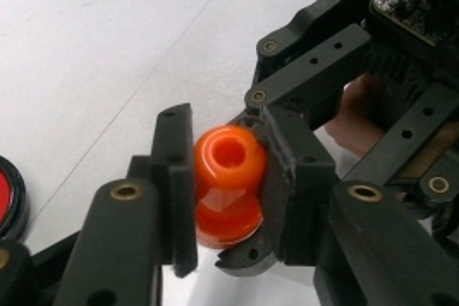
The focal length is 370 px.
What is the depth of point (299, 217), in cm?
8.4
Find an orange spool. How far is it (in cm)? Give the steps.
Pixel: (227, 150)
Edges: (230, 126), (230, 244)
Size in pixels = 244 - 126 = 118 px
Actual size ≈ 3.3 cm
Distance from the camera = focal length * actual size / size in pixels = 370 * 3.3 / 118 = 10.3 cm
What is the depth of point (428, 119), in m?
0.114
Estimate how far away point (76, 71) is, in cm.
25.4
